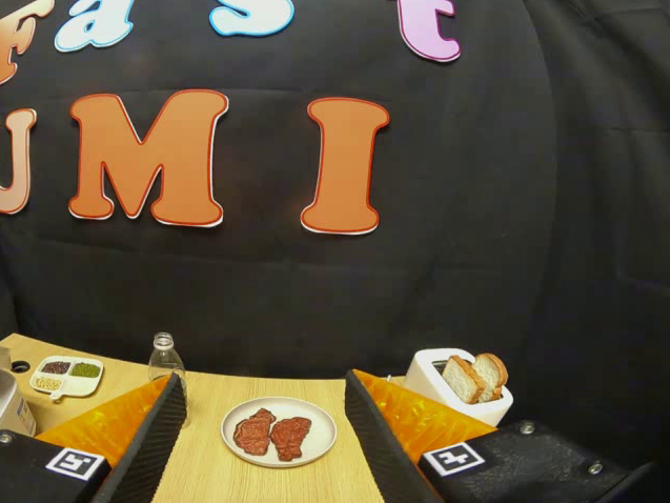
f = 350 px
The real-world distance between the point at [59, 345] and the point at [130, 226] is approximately 47 centimetres.
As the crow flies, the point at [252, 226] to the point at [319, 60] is 42 centimetres.
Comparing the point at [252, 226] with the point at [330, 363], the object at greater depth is the point at [330, 363].
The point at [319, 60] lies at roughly 59 centimetres from the camera.
